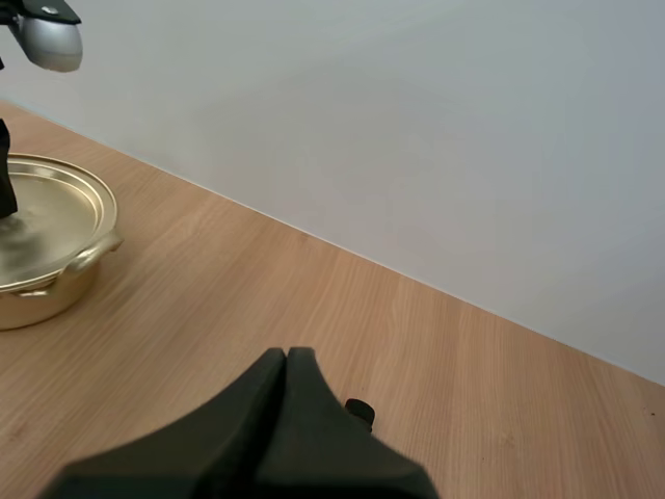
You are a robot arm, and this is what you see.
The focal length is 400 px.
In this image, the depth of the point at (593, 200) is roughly 39.0 cm.
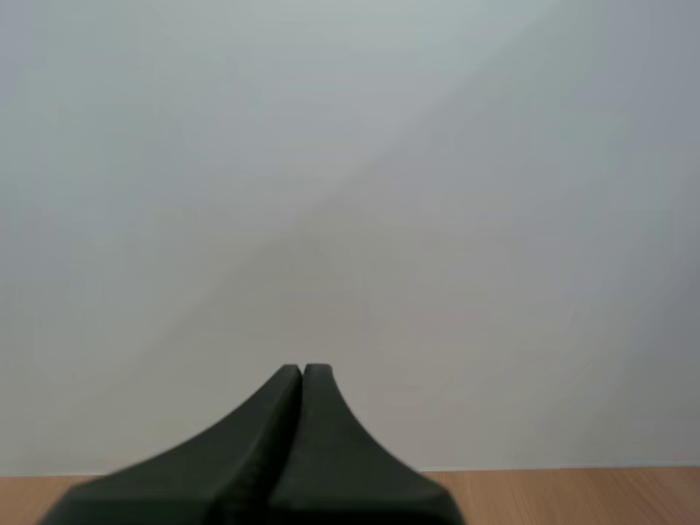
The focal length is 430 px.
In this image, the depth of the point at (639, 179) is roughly 34.8 cm.
